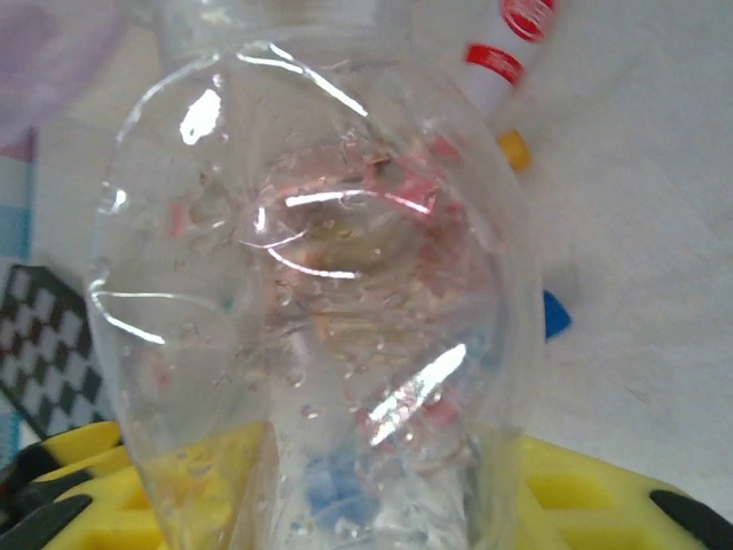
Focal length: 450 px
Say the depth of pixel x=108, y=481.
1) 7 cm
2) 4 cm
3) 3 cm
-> 1
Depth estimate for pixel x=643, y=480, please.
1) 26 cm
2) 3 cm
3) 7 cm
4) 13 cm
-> 3
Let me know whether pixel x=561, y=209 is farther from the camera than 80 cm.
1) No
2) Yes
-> 1
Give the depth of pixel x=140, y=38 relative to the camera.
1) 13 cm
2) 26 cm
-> 2
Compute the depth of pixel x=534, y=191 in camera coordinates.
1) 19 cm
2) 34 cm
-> 2
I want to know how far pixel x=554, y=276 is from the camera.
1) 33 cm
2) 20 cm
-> 1
